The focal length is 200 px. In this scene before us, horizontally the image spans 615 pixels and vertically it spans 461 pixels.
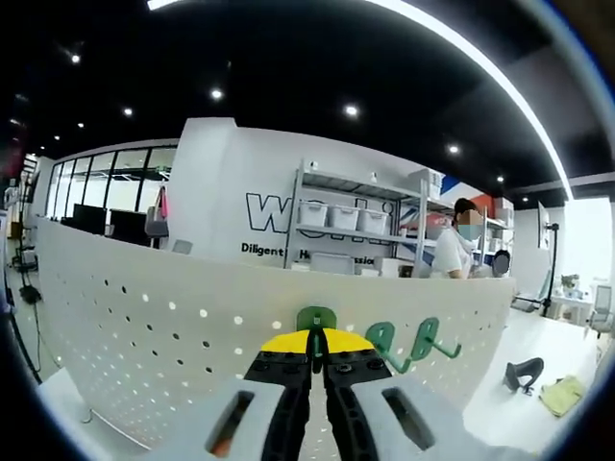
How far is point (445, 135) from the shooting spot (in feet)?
7.568

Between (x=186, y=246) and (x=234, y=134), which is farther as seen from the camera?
(x=234, y=134)

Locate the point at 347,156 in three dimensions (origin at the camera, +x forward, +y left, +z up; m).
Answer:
(2.671, -0.485, 1.107)

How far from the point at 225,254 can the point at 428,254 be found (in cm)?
282.7

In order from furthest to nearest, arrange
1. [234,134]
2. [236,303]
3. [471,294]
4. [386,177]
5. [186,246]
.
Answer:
1. [386,177]
2. [234,134]
3. [186,246]
4. [471,294]
5. [236,303]

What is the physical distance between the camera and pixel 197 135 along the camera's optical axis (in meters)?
2.106

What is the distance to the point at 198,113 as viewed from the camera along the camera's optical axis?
7.140 feet

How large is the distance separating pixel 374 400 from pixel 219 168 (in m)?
2.592

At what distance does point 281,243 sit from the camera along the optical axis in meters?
2.506

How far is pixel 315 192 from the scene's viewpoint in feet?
8.463

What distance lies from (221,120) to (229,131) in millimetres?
222

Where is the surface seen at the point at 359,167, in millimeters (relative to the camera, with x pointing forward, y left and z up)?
(2701, -663, 951)

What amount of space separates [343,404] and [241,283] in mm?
94

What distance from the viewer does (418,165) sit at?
292.5 cm

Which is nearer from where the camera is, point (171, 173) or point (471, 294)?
point (471, 294)

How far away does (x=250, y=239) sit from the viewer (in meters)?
2.429

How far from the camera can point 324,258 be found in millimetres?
2058
